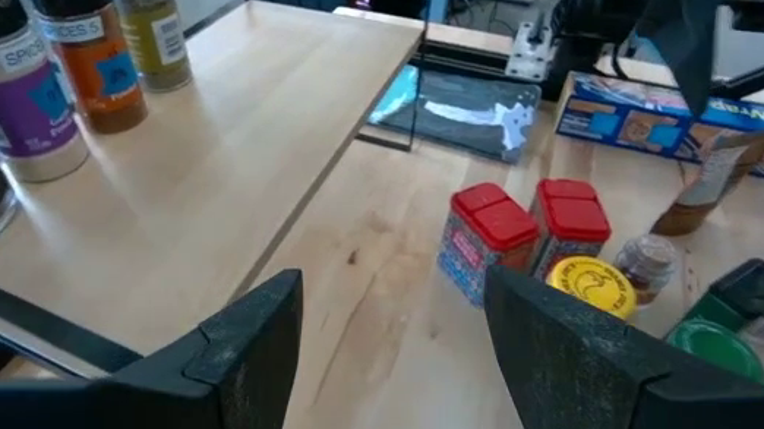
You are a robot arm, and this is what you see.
Input: Given the gripper's current pointing direction, how far ahead of the fingertips is the yellow-lidded jar @ (587, 278) in cm?
Output: 16
Input: Is the red-lidded spice box @ (491, 232) less than 20 cm from where the fingers end?
Output: no
Input: The gripper must shift which way to line up with the yellow-lidded jar @ (587, 278), left or right?
Output: right
